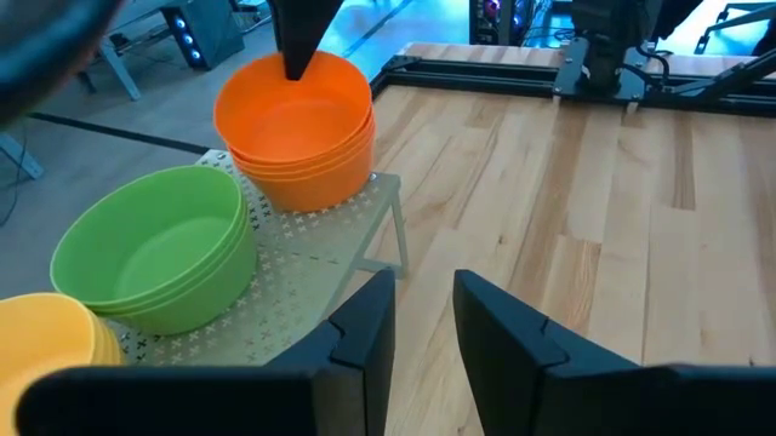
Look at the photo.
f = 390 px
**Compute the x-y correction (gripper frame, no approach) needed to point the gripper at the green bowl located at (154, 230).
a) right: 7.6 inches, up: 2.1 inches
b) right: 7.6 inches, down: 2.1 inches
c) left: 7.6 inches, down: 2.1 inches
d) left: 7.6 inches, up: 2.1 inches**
c

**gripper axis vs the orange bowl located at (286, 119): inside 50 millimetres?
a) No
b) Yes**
a

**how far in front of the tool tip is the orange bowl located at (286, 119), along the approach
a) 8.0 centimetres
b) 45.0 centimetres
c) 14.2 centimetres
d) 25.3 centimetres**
d

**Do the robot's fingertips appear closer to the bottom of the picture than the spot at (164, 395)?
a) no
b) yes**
a

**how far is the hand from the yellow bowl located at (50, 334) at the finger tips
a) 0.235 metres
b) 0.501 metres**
a

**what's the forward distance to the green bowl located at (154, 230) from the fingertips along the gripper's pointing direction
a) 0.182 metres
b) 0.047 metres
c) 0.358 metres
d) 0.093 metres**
a

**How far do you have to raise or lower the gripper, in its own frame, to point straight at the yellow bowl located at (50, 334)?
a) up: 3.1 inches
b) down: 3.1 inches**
b

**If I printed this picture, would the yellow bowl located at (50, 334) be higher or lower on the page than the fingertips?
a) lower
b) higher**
a

